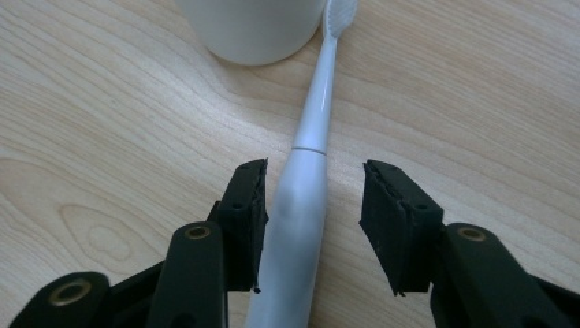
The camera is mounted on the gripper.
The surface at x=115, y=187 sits 5.8 inches from the camera.
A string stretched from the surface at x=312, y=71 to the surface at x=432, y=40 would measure 2.4 inches.
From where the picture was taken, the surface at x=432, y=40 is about 5.8 inches away.
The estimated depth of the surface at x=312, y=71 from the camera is 5.9 inches.
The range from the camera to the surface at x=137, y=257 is 5.6 inches.
